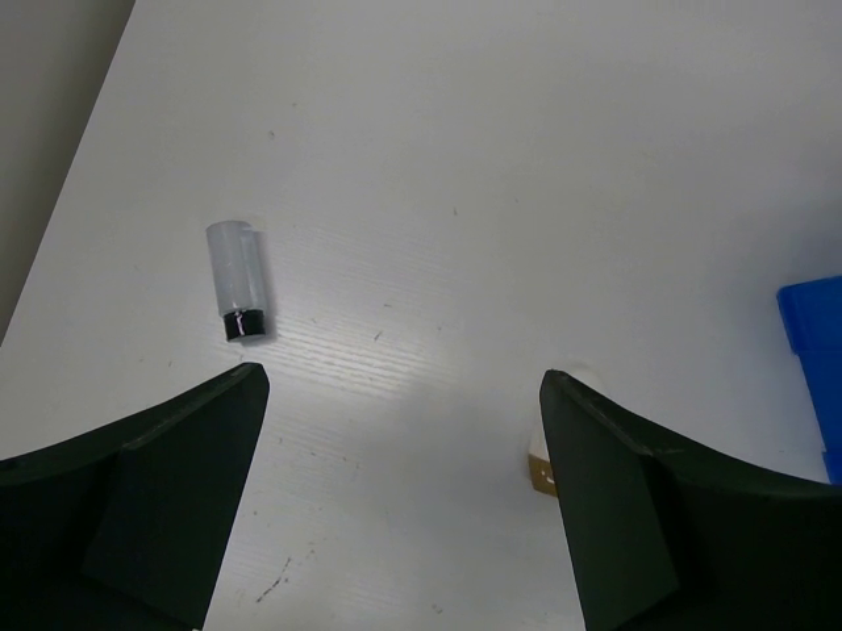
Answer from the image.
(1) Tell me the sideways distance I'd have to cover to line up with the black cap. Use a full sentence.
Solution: The left-right offset of the black cap with respect to the end effector is 12.6 cm to the left.
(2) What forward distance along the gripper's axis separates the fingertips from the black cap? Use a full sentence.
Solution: The approach-axis offset between the TCP and the black cap is 16.2 cm.
